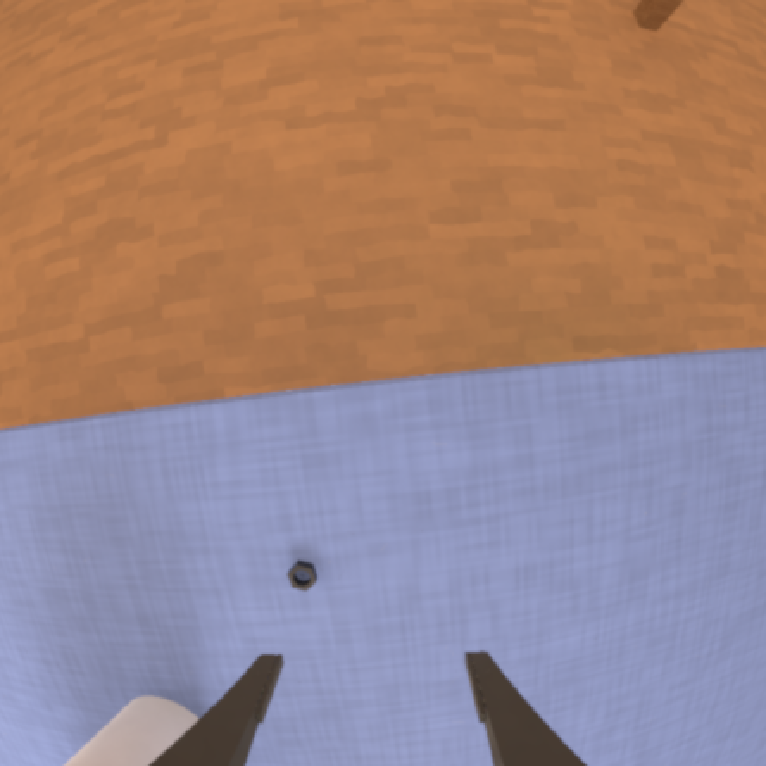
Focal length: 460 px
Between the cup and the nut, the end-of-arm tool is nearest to the nut.
